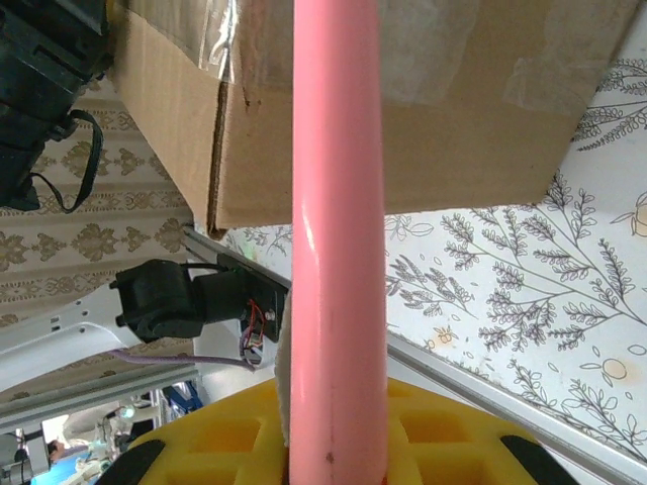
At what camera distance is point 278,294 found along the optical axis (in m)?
0.44

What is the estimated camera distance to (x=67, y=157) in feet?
2.14

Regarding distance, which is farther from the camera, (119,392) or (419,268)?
(119,392)

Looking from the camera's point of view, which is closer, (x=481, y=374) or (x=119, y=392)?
(x=481, y=374)

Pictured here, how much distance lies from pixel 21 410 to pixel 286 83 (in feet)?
2.69

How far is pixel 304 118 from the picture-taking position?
0.06 m

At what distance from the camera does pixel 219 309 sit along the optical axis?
47.6 cm

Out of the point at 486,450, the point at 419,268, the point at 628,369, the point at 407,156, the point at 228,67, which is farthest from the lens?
the point at 419,268

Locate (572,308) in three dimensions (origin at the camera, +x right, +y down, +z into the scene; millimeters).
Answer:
(118, 32, 187)

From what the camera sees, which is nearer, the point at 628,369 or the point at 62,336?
the point at 628,369

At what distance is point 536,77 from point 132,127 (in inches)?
28.16

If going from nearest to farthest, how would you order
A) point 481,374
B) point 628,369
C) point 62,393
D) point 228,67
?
point 228,67 < point 628,369 < point 481,374 < point 62,393

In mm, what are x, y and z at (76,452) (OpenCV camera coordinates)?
(-696, 585, 1086)

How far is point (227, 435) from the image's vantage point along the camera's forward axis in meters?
0.07

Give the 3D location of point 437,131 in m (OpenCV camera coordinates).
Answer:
(0.037, -0.037, 0.132)

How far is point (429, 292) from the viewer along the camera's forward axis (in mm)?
263

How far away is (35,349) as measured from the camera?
392 millimetres

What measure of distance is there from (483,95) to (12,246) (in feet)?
2.46

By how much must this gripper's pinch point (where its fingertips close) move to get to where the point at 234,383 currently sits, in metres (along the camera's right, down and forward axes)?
(-0.149, 0.190, 0.534)

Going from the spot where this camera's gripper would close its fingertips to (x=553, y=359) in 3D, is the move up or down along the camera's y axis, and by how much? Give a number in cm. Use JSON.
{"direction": "down", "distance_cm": 2.4}

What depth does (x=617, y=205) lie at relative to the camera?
0.549ft

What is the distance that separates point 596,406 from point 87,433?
4.260 feet

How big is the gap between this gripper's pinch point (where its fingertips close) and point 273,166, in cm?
6.0

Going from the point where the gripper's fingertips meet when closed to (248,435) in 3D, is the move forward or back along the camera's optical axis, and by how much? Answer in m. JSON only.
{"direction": "back", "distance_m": 0.025}

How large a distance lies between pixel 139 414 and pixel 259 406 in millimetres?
1277

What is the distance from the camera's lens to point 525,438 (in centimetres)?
6.5
